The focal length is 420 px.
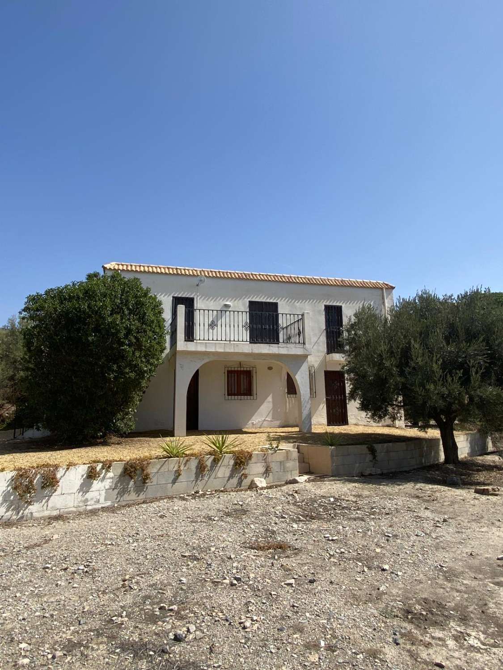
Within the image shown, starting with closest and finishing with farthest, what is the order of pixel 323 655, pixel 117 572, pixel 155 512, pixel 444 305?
pixel 323 655 < pixel 117 572 < pixel 155 512 < pixel 444 305

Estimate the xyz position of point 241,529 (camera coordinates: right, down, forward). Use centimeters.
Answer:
(-14, 269, 575)

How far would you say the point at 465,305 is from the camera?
10703 mm

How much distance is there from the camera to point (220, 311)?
1441 cm

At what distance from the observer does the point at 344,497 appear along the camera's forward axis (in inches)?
297

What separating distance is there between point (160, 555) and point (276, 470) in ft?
14.1

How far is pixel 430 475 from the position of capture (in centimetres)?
1012

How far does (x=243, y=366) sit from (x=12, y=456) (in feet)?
25.9

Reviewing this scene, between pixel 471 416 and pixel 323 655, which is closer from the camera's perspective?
pixel 323 655

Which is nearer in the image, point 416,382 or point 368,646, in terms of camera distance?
point 368,646

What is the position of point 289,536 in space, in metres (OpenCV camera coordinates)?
(0.50, 2.67, 5.54)

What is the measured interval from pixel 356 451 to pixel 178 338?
5739 mm

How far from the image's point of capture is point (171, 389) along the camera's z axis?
46.7 ft

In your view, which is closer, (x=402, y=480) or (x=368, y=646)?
(x=368, y=646)

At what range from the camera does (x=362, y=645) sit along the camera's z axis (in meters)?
3.03

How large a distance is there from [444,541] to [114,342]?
7.85 meters

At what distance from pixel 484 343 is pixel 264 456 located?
5944 mm

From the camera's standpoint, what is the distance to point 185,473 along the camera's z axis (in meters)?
7.82

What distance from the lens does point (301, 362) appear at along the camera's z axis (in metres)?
13.0

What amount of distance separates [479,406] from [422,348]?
1.79 metres

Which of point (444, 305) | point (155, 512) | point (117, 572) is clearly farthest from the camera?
point (444, 305)

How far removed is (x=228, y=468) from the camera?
8.29 meters

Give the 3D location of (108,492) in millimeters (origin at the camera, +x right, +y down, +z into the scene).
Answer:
(-2418, 2664, 7082)
